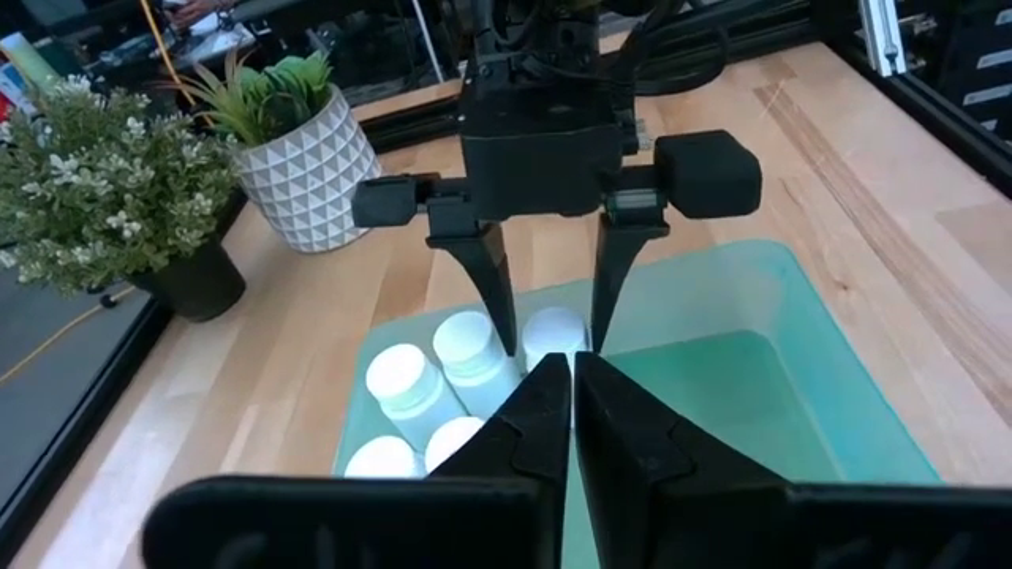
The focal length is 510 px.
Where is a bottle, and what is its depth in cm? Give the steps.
Position in the image: (479, 369)
Opposite edges: (447, 379), (502, 348)
Apparent span = √((502 - 447)² + (379 - 348)²) = 63 px
True span ≈ 3.6 cm
Depth = focal length × true span / apparent span = 510 × 3.6 / 63 = 29.1 cm
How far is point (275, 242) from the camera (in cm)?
58.5
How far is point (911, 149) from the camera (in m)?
0.409
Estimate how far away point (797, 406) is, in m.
0.284
